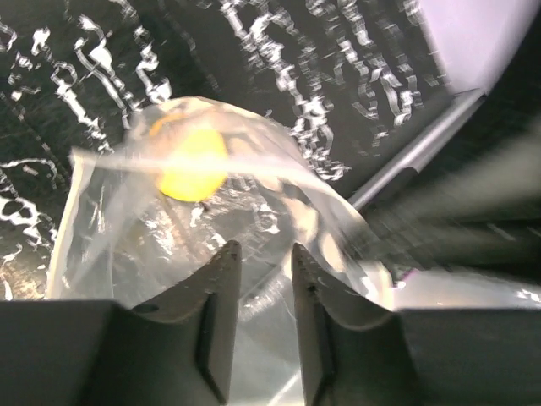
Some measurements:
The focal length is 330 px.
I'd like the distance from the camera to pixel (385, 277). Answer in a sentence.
That's 5.5 inches.
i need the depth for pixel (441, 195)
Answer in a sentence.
I'd say 4.3 inches.
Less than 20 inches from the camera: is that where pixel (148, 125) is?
Yes
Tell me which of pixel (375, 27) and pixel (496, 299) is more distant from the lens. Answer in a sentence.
The more distant is pixel (496, 299).
